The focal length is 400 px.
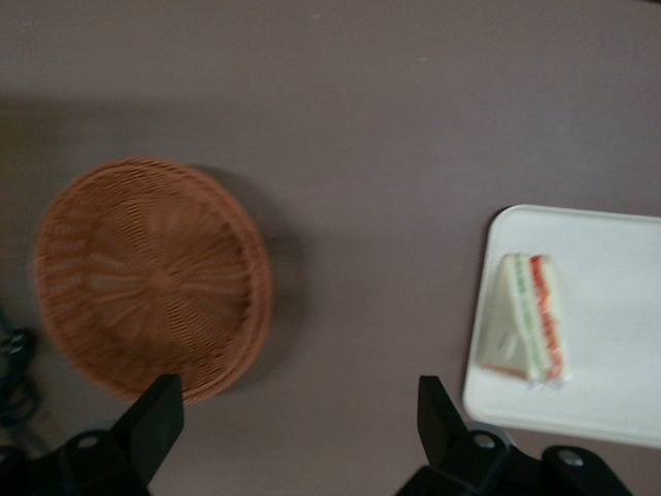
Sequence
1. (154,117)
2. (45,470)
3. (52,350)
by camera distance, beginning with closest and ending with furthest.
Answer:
(45,470)
(154,117)
(52,350)

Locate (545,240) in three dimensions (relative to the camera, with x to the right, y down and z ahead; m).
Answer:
(0.246, -0.008, 0.456)

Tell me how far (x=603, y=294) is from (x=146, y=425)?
19.71 inches

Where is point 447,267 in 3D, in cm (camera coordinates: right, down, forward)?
(13.8, 2.3, 47.4)

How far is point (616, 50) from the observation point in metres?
0.423

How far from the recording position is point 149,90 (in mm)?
485

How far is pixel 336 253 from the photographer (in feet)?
1.594

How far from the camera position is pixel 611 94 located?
0.429 metres

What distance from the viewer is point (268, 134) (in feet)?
1.560

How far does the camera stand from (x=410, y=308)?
0.485 metres

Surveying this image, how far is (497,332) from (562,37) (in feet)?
1.072

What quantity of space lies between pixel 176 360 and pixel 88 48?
0.397 m

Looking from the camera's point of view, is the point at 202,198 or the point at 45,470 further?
the point at 202,198

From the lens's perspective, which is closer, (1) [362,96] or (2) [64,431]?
(1) [362,96]

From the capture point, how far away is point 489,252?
0.462 m

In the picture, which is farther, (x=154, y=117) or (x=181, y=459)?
(x=181, y=459)

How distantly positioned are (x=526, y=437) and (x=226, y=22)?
2.018 ft

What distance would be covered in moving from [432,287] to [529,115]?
22.0cm

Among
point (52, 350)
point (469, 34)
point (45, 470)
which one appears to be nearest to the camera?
point (45, 470)

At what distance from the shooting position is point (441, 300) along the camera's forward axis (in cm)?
48.0

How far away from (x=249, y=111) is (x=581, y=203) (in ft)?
1.295

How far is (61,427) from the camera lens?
1.848 ft

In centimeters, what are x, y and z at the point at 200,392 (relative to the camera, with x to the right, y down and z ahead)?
(-15.3, 17.1, 47.1)
